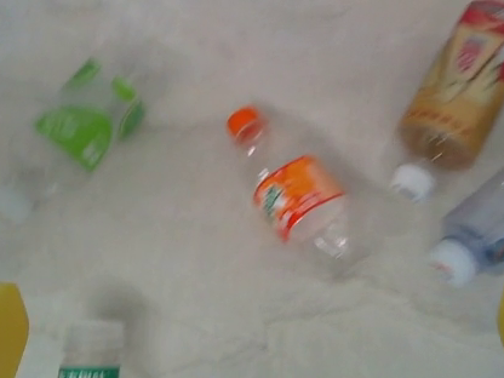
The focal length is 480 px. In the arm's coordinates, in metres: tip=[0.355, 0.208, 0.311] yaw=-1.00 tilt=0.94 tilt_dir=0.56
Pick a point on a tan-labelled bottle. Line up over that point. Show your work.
Tan-labelled bottle: at (445, 126)
Where the gripper would land: (258, 356)
Gap right in the image ~ 0.140 m
Gap up in the image ~ 0.150 m
Image right, in the arm's axes = (cos(yaw), sin(yaw)) = (cos(-1.00), sin(-1.00)) = (0.540, -0.841)
Image up, in the arm's axes = (-sin(yaw), cos(yaw)) = (0.841, 0.540)
Move = gap right * image right + gap up * image up = 0.140 * (0.540, -0.841) + 0.150 * (0.841, 0.540) = (0.202, -0.037) m
Goal = tip + move = (0.355, 0.208) + (0.202, -0.037) = (0.557, 0.171) m
Length of the move = sqrt(0.202**2 + (-0.037)**2) = 0.205 m
Lined up already (within 0.02 m)? 0.205 >= 0.02, so no
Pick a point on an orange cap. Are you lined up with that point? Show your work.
Orange cap: at (246, 116)
Where the gripper would land: (258, 356)
Gap right in the image ~ -0.007 m
Gap up in the image ~ 0.178 m
Image right, in the arm's axes = (cos(yaw), sin(yaw)) = (cos(-1.00), sin(-1.00)) = (0.540, -0.841)
Image up, in the arm's axes = (-sin(yaw), cos(yaw)) = (0.841, 0.540)
Move = gap right * image right + gap up * image up = -0.007 * (0.540, -0.841) + 0.178 * (0.841, 0.540) = (0.146, 0.102) m
Goal = tip + move = (0.355, 0.208) + (0.146, 0.102) = (0.501, 0.310) m
Length of the move = sqrt(0.146**2 + 0.102**2) = 0.178 m
Lined up (within 0.02 m)? 0.178 >= 0.02, so no
